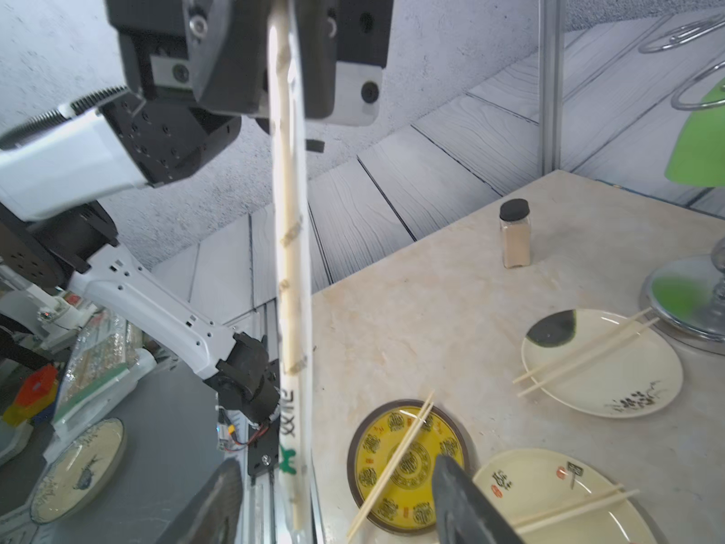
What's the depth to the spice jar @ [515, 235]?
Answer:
About 53 cm from the camera.
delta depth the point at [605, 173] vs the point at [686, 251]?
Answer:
That's about 19 cm.
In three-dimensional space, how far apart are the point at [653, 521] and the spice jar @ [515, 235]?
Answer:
Best guess: 36 cm.
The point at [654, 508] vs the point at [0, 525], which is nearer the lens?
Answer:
The point at [654, 508] is in front.
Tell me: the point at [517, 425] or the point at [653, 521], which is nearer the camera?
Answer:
Closer: the point at [653, 521]
